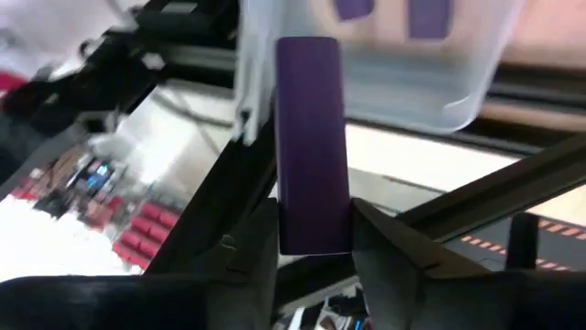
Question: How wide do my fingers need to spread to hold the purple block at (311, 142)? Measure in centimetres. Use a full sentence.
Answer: The physical width of the purple block at (311, 142) comes out to 2.4 centimetres.

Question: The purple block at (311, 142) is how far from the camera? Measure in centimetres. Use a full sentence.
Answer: The purple block at (311, 142) sits 10.4 centimetres from the camera.

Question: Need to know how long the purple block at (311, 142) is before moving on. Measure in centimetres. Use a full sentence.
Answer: In real life, the purple block at (311, 142) is about 7.7 centimetres long.

